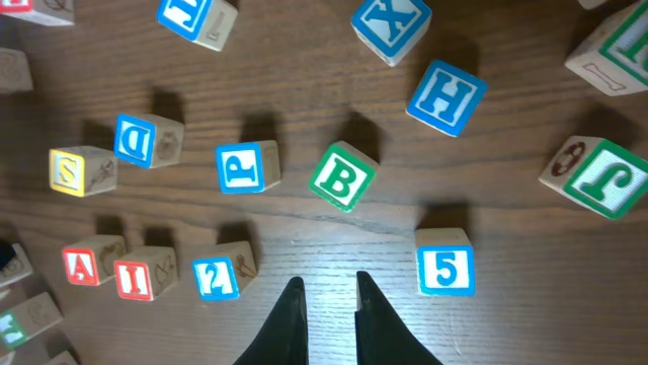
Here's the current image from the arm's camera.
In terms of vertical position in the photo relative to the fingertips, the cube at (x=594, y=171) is further up.
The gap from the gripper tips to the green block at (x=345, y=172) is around 3.9 inches.
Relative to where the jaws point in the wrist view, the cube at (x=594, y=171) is 0.4 inches up.
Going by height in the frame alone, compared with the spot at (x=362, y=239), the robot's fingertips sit lower.
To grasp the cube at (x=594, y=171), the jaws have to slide right.
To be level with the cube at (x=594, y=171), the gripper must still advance 2.9 inches.
